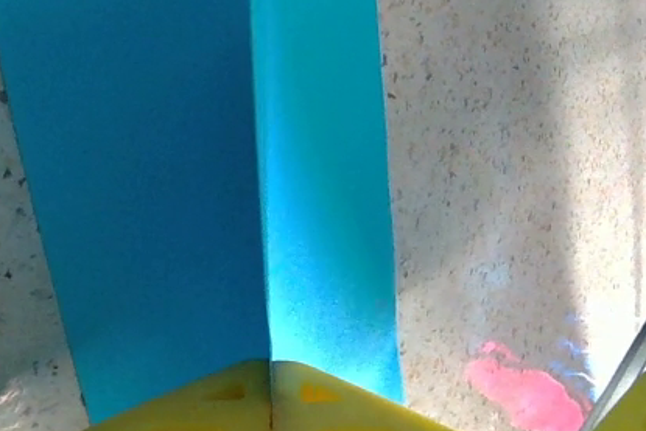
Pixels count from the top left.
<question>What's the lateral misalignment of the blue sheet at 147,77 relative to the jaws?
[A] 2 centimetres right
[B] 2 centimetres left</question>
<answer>B</answer>
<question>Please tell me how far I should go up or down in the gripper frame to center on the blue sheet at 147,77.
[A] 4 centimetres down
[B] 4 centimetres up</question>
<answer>B</answer>
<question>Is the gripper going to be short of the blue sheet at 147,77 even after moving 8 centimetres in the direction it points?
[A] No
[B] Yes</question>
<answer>A</answer>
